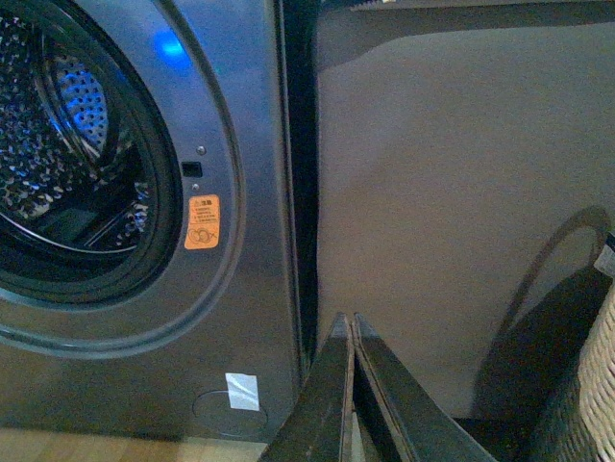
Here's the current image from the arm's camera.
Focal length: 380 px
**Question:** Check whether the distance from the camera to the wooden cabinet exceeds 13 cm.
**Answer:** There isn't a wooden cabinet in this view.

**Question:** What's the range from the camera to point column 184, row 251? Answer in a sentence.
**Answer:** The distance from the camera to point column 184, row 251 comes out to 39.4 cm.

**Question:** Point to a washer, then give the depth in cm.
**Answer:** column 251, row 144, 32.3 cm

